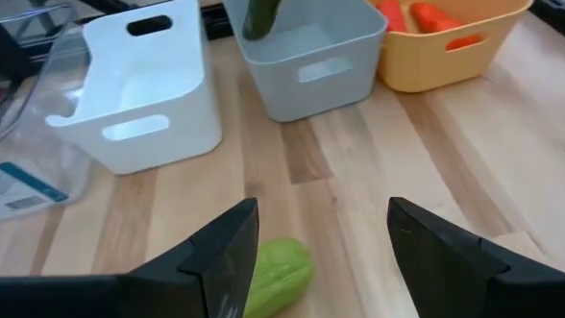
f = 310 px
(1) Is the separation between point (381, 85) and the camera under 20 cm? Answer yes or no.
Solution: No
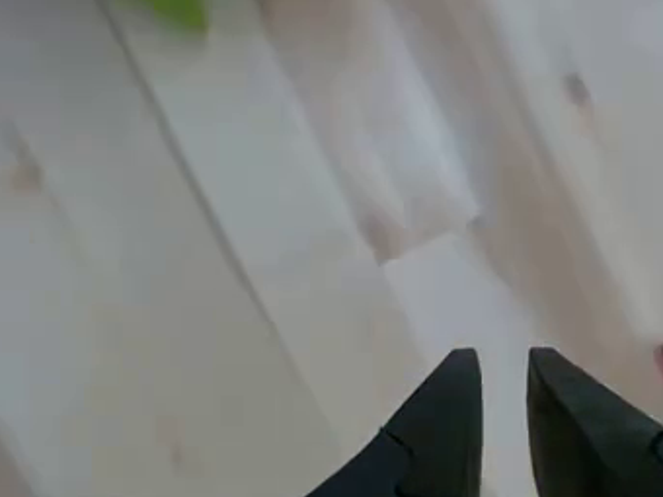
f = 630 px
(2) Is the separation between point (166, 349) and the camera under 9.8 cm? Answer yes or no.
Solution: No
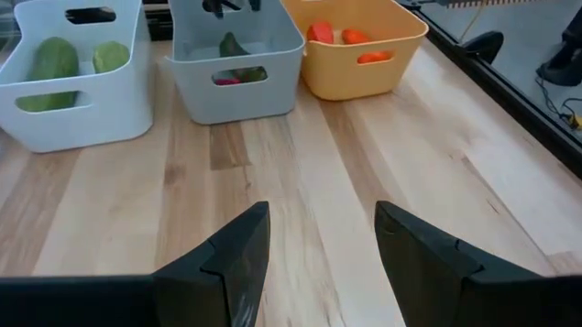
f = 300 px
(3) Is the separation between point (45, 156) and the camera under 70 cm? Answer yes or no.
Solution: Yes
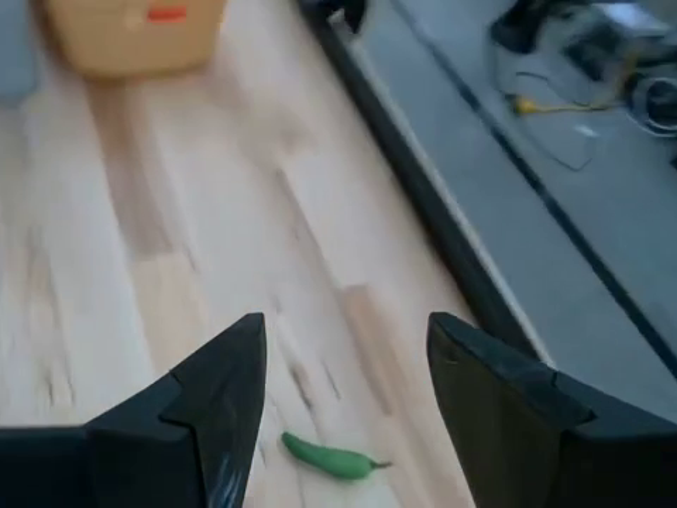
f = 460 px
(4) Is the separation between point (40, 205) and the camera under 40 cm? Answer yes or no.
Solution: Yes
